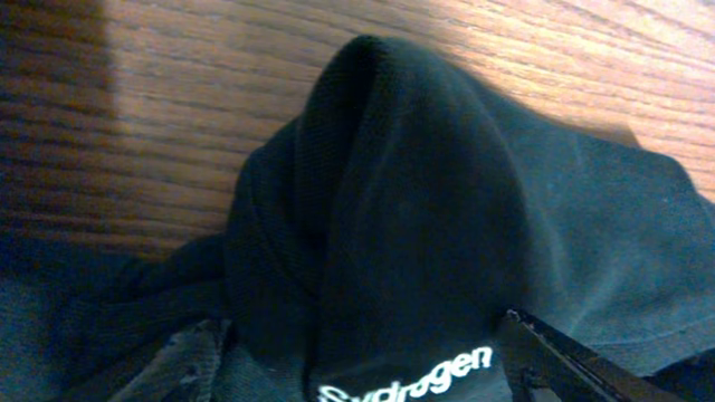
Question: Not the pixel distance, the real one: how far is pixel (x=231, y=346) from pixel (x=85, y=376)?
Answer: 1.5 inches

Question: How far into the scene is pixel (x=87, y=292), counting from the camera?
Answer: 3.7 inches

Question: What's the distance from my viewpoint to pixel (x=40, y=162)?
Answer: 3.7 inches

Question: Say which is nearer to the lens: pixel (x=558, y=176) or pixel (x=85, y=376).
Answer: Pixel (x=85, y=376)

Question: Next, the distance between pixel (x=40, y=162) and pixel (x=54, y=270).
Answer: 1.1 inches

